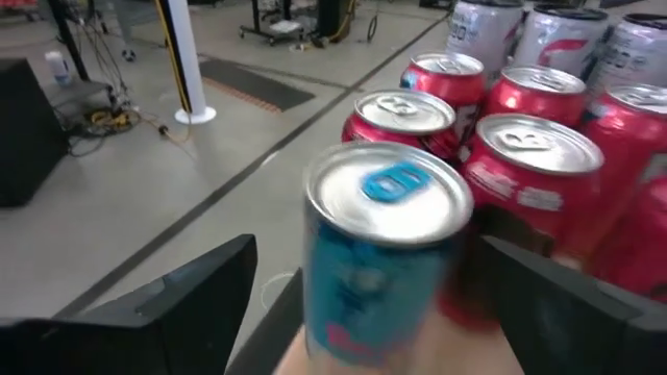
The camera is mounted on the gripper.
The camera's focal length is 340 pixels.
Follow the gripper's pointing line: does it get within 3.5 centimetres of the red can at (x=443, y=73)?
no
Say the depth of the red can at (x=443, y=73).
23.7 centimetres
